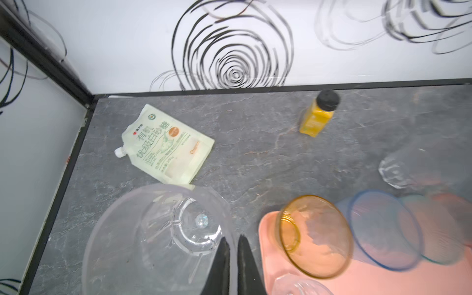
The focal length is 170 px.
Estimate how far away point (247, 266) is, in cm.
7.0
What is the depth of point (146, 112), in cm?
41.8
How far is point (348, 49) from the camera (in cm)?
42.1
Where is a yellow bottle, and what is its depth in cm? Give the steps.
Position in the image: (320, 112)
Edges: (309, 107), (329, 119)
Size in pixels = √((329 - 309)² + (119 - 107)²) = 23 px
True size ≈ 4.6 cm
Depth = focal length · true size / size in pixels = 170 · 4.6 / 23 = 34.0 cm
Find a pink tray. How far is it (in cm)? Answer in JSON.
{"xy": [364, 279], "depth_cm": 29.0}
